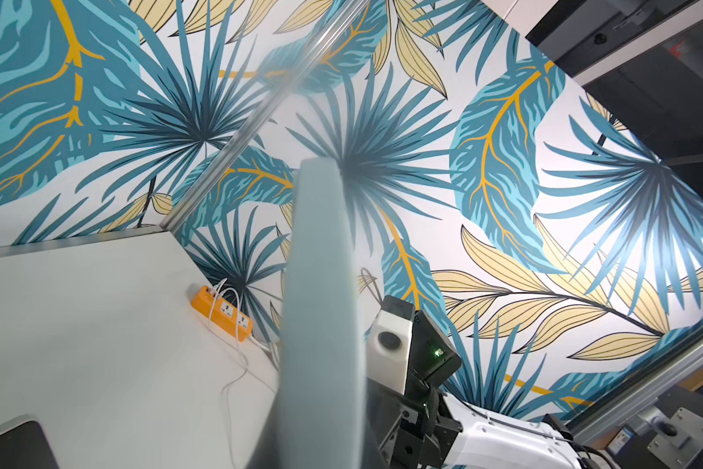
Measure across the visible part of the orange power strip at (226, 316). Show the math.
Physical size ≈ 16.0 cm
Edges: (196, 294), (250, 334)
Size in pixels = sqrt((250 - 196)^2 + (334 - 294)^2) = 67 px
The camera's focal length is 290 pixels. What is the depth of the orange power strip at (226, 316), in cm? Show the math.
Distance = focal length * physical size / size in pixels = 290 * 16.0 / 67 = 69.3 cm
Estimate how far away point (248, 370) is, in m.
0.67
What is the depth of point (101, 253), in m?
0.60
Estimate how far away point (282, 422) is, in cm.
6.1
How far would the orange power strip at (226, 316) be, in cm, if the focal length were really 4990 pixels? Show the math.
Distance = focal length * physical size / size in pixels = 4990 * 16.0 / 67 = 1191.6 cm
